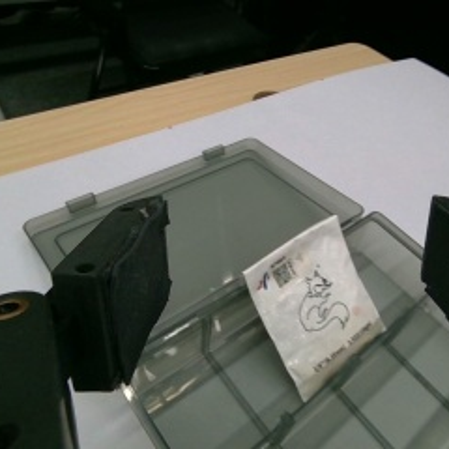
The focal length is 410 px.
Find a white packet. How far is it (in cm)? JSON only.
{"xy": [315, 304], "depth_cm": 24.0}
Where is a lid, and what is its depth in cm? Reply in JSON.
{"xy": [249, 201], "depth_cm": 32.3}
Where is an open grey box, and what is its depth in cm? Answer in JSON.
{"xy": [231, 373], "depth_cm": 23.3}
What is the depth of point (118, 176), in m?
0.32
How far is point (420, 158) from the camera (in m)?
0.41
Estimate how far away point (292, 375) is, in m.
0.23
